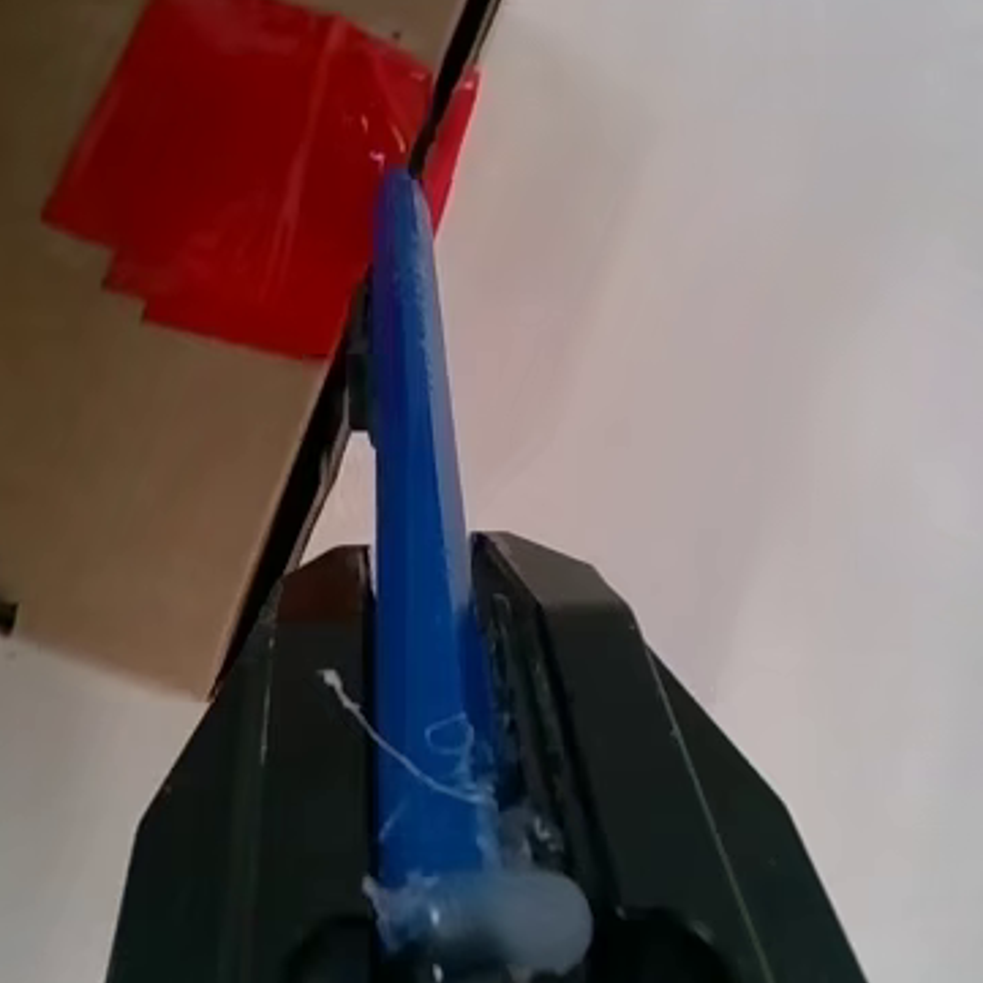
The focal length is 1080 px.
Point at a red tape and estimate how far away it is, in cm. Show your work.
Location: (243, 162)
Edge pixels: (94, 113), (372, 217)
Apparent size = √((372 − 94)² + (217 − 113)²) = 297 px
Actual size ≈ 3.8 cm
Depth = focal length × actual size / apparent size = 1080 × 3.8 / 297 = 13.8 cm
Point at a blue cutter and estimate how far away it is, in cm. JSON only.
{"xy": [417, 540], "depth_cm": 8.0}
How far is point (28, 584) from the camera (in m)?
0.125
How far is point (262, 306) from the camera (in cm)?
13.1
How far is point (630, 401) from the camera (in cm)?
20.9
